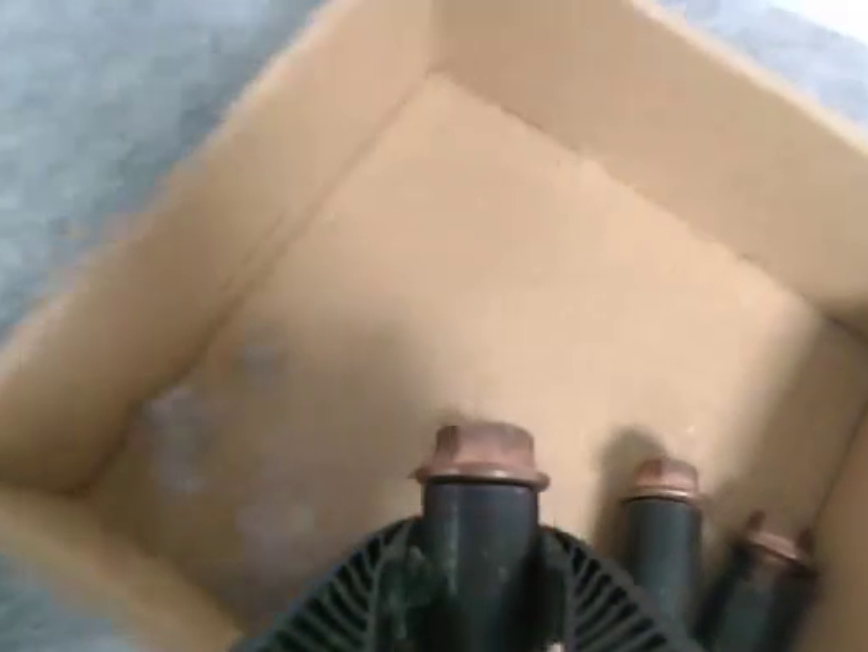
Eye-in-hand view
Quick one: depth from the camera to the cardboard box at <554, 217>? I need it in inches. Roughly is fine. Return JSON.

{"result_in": 8}

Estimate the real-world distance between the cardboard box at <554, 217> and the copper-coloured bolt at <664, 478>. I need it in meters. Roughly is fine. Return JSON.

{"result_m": 0.08}

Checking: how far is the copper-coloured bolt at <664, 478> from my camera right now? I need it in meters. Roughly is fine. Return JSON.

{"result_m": 0.18}

